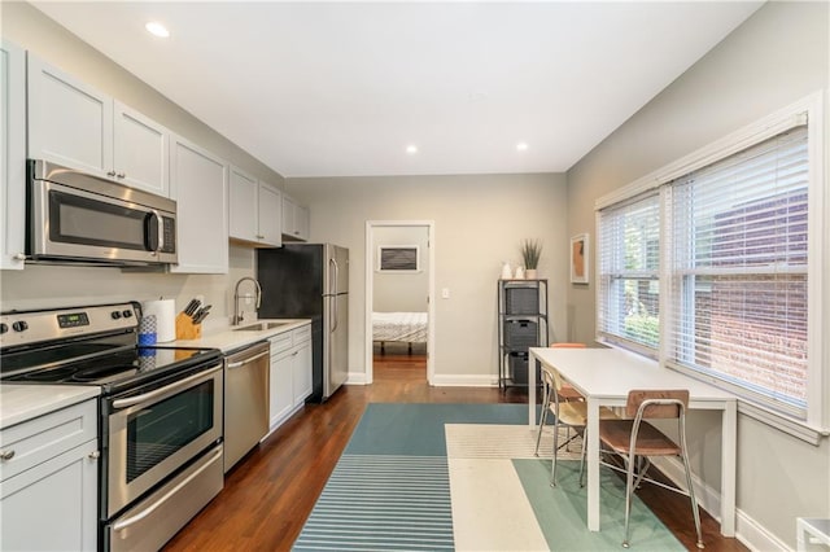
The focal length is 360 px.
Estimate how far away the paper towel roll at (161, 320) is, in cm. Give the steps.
Endpoints: (159, 299), (159, 343)
Physical size ≈ 30.0 cm
Size in pixels = 343 - 299 = 44 px
Distance = focal length * physical size / size in pixels = 360 * 30.0 / 44 = 245.5 cm
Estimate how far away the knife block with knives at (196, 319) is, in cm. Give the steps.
Endpoints: (199, 297), (183, 340)
Physical size ≈ 34.3 cm
Size in pixels = sqrt((199 - 183)^2 + (340 - 297)^2) = 46 px
Distance = focal length * physical size / size in pixels = 360 * 34.3 / 46 = 268.4 cm
